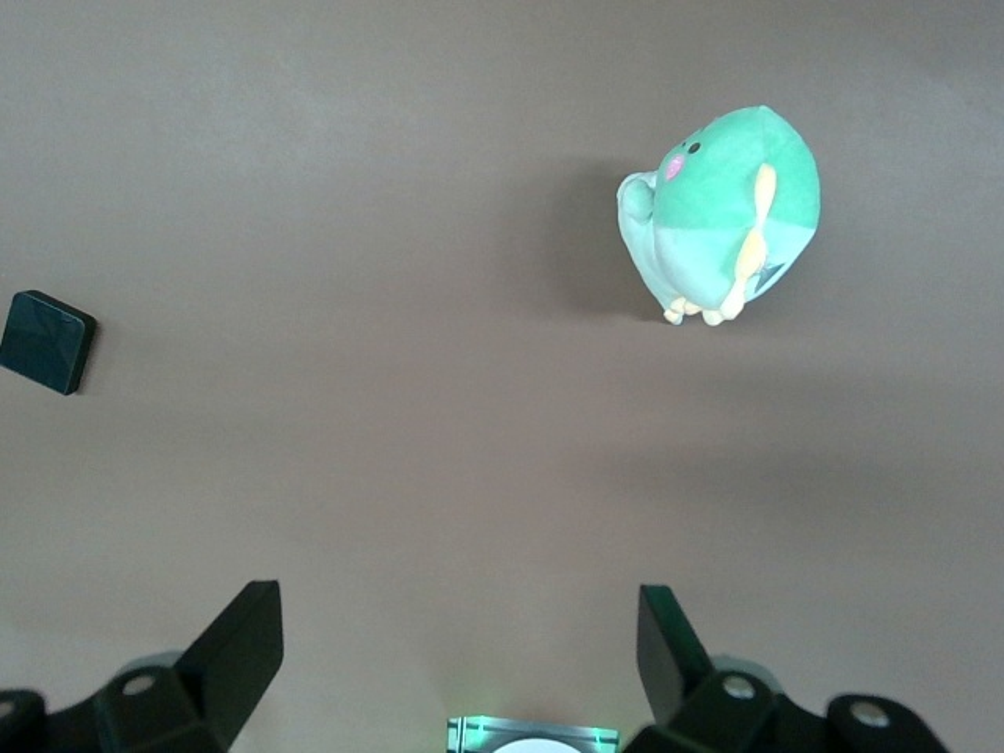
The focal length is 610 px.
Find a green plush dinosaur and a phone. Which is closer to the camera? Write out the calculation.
Green plush dinosaur: pixel (727, 210), depth ≈ 36.9 cm
Phone: pixel (44, 339), depth ≈ 58.2 cm
Compare the depths: 36.9 < 58.2
Closer: green plush dinosaur
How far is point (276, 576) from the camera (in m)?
0.648
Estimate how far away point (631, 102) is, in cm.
51.9
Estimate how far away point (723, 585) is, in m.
0.622
